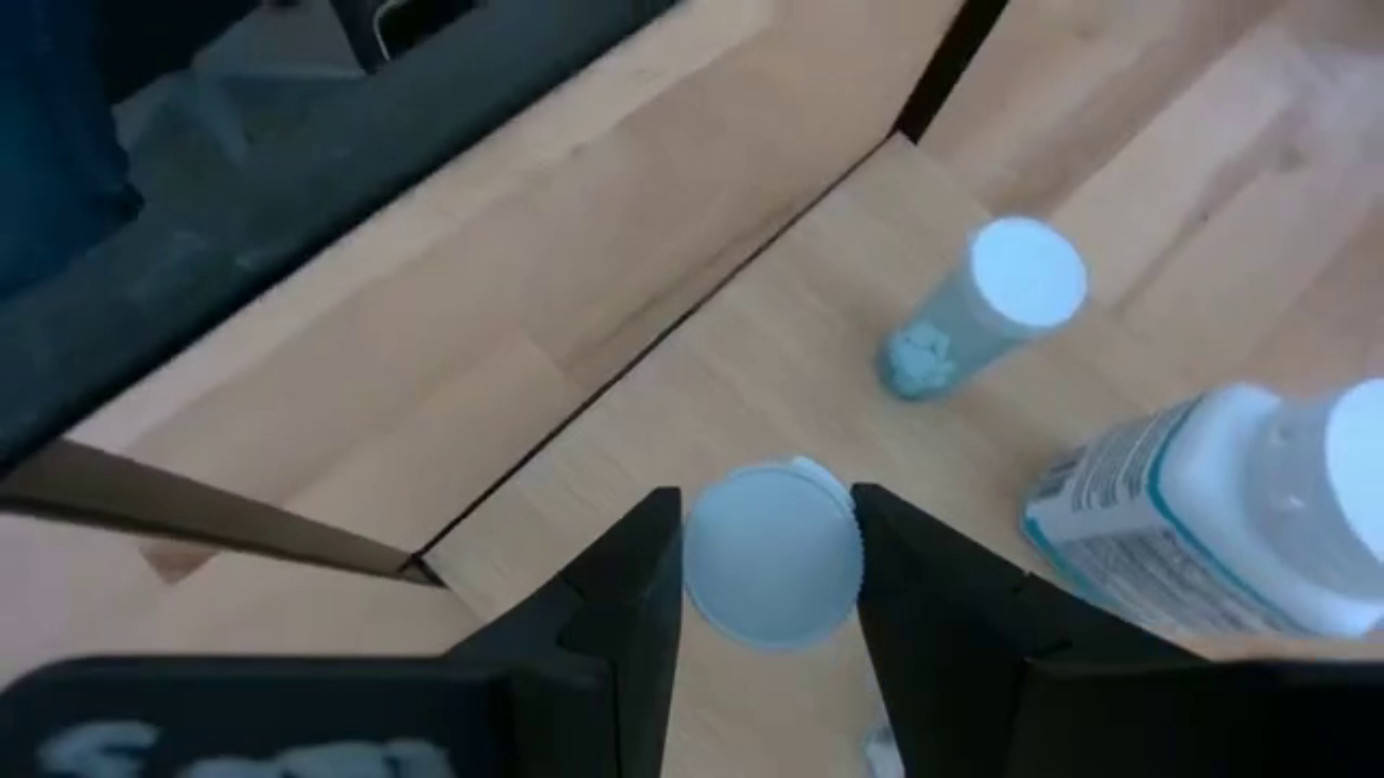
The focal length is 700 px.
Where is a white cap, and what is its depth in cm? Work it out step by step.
Location: (770, 541)
Edge pixels: (773, 463), (773, 649)
Size in the image = 649 - 463 = 186 px
Physical size ≈ 2.6 cm
Distance from the camera = focal length * physical size / size in the image = 700 * 2.6 / 186 = 9.8 cm
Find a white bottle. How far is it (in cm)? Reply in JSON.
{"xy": [1203, 517], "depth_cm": 13.9}
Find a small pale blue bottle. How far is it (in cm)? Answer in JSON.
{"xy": [1010, 292], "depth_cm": 14.7}
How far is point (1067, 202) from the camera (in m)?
0.289
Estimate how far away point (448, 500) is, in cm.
16.8
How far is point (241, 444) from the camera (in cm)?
7.7
